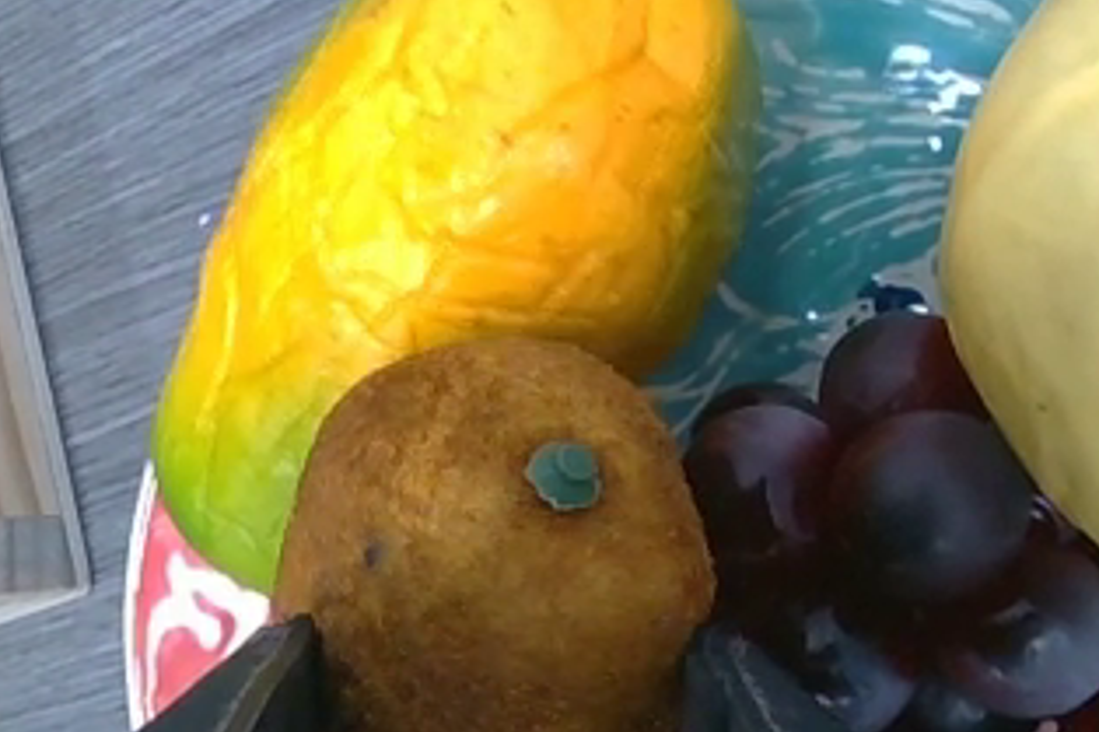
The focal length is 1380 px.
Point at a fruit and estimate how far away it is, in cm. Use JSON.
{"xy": [509, 148], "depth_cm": 15.6}
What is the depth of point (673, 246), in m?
0.163
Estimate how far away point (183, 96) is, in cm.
26.5
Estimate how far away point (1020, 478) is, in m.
0.141
